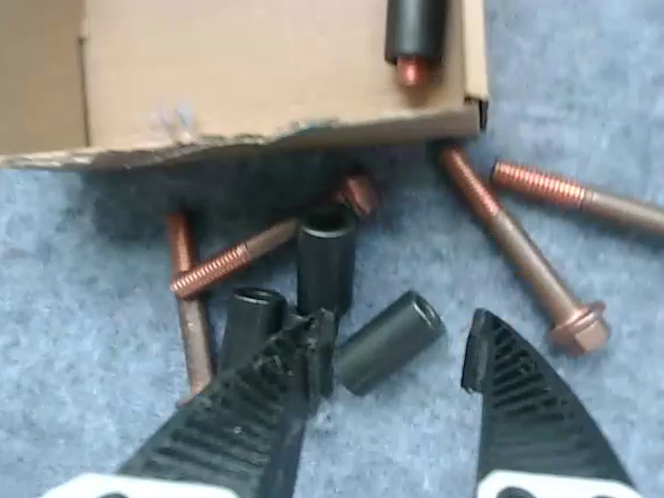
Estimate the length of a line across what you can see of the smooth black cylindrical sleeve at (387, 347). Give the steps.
Physical size ≈ 1.7 cm
Endpoints: (368, 322), (402, 367)
Size in the image = sqrt((402 - 368)^2 + (367 - 322)^2) = 56 px
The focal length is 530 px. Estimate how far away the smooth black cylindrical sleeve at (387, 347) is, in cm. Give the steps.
Depth = focal length * physical size / size in the image = 530 * 1.7 / 56 = 16.1 cm
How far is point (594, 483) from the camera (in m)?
0.077
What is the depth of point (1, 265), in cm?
20.6
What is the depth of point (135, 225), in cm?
19.4
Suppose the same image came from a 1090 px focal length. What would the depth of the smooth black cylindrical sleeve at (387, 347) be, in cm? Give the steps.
Depth = focal length * physical size / size in the image = 1090 * 1.7 / 56 = 33.1 cm
